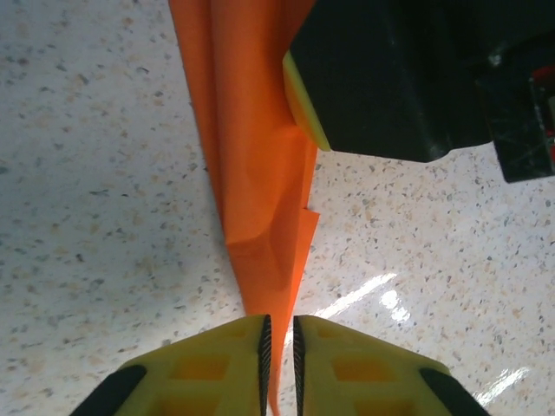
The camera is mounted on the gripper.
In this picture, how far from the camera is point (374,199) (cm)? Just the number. 15.7
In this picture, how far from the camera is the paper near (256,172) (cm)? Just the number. 14.1
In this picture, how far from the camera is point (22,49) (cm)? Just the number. 12.4
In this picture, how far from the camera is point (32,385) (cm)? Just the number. 12.7
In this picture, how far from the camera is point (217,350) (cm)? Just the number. 6.9
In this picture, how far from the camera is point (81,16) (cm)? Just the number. 12.7
